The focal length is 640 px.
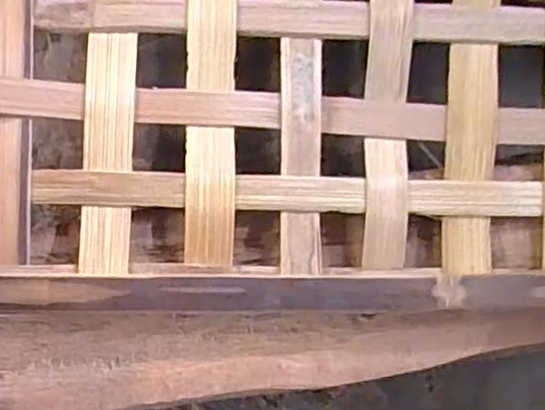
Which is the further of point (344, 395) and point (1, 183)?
point (344, 395)

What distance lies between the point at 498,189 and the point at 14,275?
0.947 ft

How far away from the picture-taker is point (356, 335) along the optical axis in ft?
1.294

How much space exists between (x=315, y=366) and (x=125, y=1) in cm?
23.9

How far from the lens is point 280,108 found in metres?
0.381

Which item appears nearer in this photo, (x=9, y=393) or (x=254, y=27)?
(x=9, y=393)

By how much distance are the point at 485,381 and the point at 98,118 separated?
318 millimetres

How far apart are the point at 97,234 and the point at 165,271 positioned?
0.143ft

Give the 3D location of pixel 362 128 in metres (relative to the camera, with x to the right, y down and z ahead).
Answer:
(0.050, -0.043, 0.395)

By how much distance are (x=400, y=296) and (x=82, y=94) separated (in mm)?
214

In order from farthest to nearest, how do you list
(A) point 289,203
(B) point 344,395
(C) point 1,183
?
1. (B) point 344,395
2. (A) point 289,203
3. (C) point 1,183

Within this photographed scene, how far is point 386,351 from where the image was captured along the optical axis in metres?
0.395

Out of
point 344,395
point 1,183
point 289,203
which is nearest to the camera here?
point 1,183

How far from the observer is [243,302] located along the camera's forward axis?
0.351m

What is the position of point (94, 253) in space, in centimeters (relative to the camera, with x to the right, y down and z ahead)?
(-9.9, 2.7, 34.5)

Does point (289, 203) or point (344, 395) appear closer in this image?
point (289, 203)

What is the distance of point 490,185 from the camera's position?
410 mm

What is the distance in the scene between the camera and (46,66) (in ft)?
1.343

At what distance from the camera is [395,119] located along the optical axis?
1.311 ft

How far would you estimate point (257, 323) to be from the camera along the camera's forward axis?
38.3 cm

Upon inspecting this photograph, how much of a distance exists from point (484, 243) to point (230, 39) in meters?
0.192

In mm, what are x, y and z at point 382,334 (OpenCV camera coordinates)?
(66, 79, 396)

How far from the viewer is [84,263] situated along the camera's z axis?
1.123 feet
